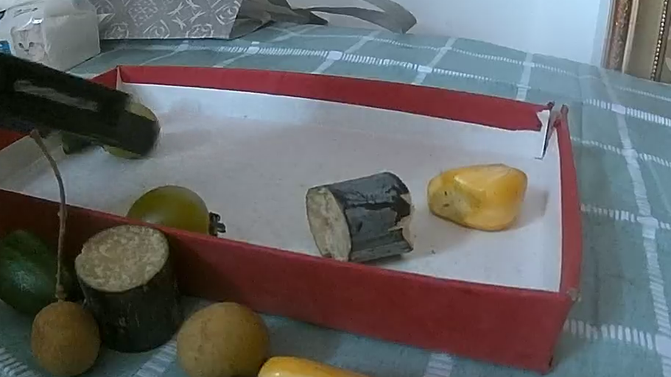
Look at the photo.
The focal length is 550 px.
From the image, estimate how long the yellow fruit near 482,197 really is. Give it in inches. Use a full sentence. Answer: The physical length of the yellow fruit near 482,197 comes to roughly 1.8 inches.
how wide would u say the yellow fruit near 482,197 is
Give it in inches. Use a full sentence. Answer: The yellow fruit near 482,197 measures 1.2 inches across.
Hey, which is nearer the camera, the box near 244,138 or the yellow fruit near 482,197? Use a full sentence. Answer: Of the box near 244,138 and the yellow fruit near 482,197, nearest the camera position is the yellow fruit.
